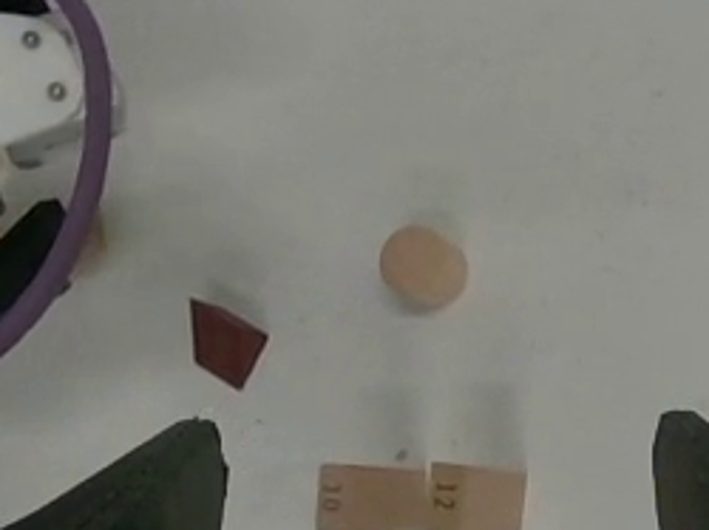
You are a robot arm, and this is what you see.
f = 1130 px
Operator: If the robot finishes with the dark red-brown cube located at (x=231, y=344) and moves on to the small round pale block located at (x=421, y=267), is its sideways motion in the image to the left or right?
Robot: Right.
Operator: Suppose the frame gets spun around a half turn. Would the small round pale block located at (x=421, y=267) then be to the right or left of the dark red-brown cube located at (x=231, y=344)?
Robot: Left.
